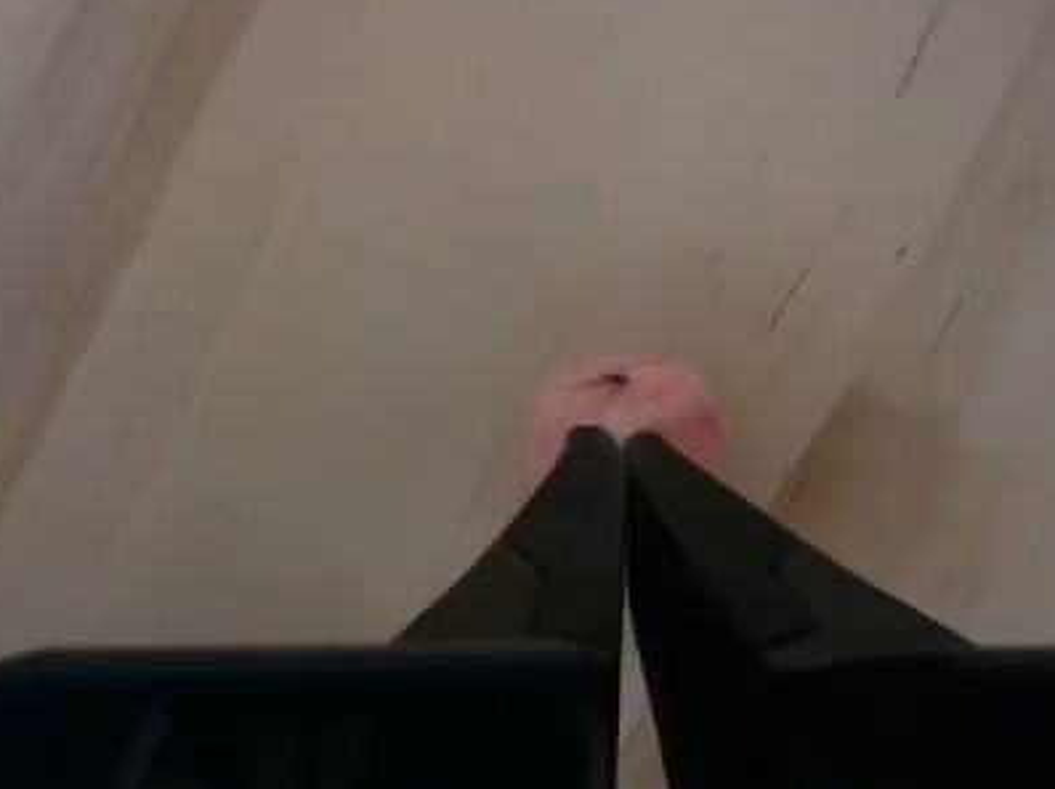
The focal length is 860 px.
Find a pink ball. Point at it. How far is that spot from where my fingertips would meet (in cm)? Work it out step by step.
Where the fingertips would meet: at (620, 479), depth ≈ 11.0 cm
Pink ball: at (631, 397), depth ≈ 12.1 cm
Forward = object depth - fingertip depth = 12.1 - 11.0 = 1.1 cm
Right of the fingertips ≈ 0.3 cm
Down from the fingertips ≈ -1.0 cm
Straight-line distance = √(forward² + right² + down²) = √(1.1² + 0.3² + (-1.0)²) = 1.5 cm
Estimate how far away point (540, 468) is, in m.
0.127
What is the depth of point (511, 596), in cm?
6.5
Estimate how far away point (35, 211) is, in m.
0.136
